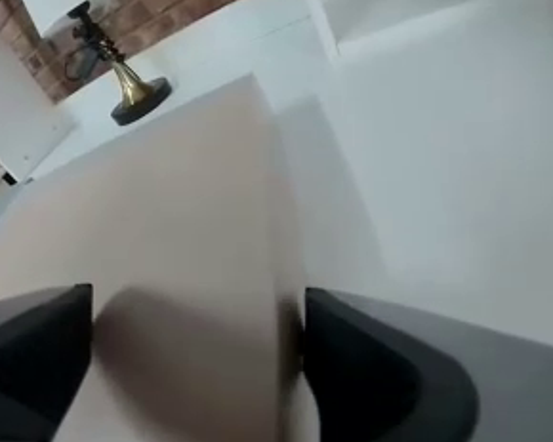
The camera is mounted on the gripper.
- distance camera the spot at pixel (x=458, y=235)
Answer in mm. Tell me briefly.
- Seen from the camera, the spot at pixel (x=458, y=235) lies at a depth of 148 mm.
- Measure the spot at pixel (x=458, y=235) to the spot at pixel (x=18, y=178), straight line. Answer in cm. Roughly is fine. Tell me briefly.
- The spot at pixel (x=458, y=235) and the spot at pixel (x=18, y=178) are 77 cm apart.
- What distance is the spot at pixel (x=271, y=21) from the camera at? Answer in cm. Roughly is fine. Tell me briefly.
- Measured from the camera, the spot at pixel (x=271, y=21) is 45 cm away.
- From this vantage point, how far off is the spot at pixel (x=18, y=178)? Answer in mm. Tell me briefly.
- The spot at pixel (x=18, y=178) lies at roughly 493 mm from the camera.
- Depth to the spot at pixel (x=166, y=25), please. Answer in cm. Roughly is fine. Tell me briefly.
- The camera is separated from the spot at pixel (x=166, y=25) by 51 cm.
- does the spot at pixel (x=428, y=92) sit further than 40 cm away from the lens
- nope
